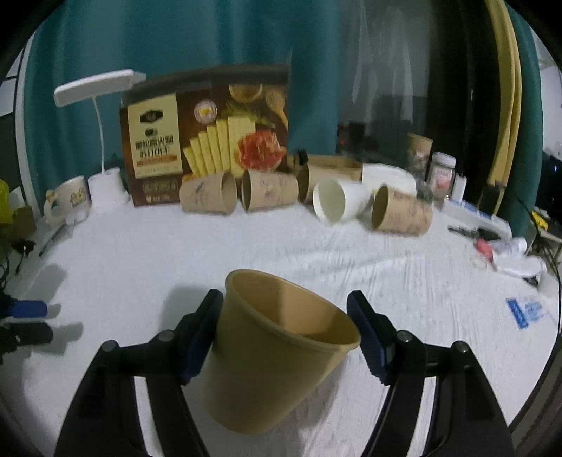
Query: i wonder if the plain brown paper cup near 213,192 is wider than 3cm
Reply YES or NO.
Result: YES
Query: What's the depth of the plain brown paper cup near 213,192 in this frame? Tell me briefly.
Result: Its depth is about 32.1cm.
